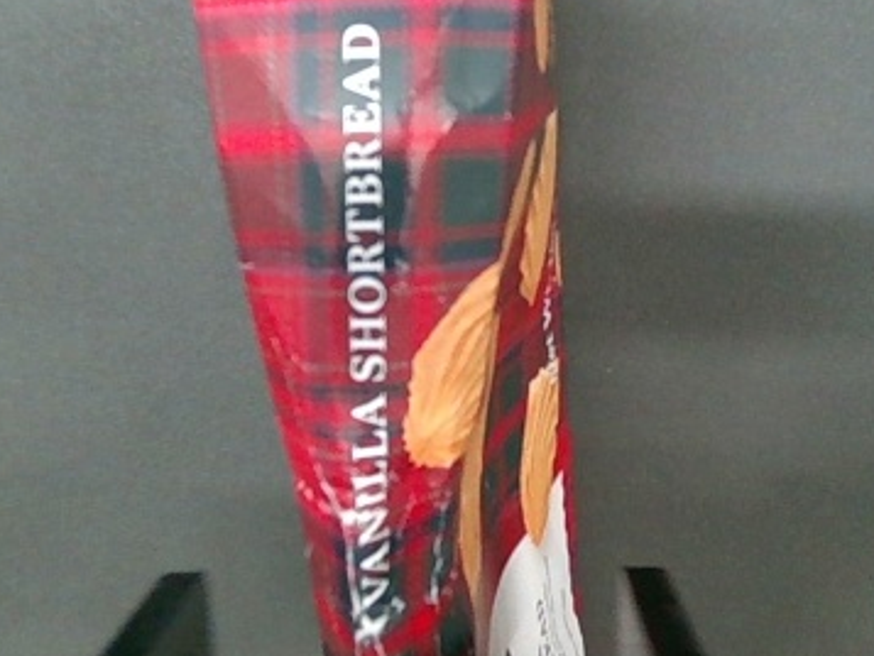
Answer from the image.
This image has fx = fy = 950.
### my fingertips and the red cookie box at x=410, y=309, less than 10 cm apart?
yes

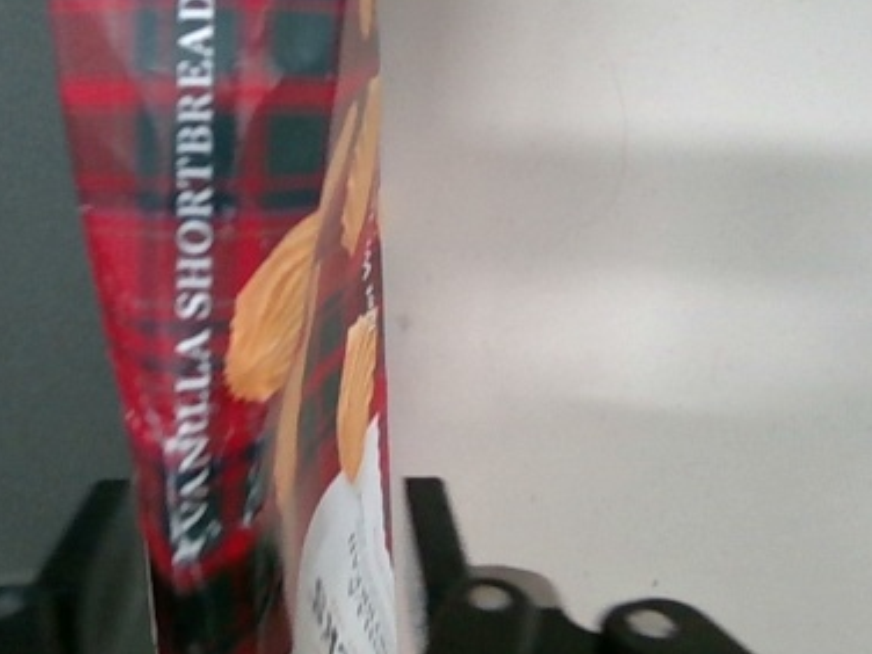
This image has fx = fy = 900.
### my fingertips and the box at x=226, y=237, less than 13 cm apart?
yes

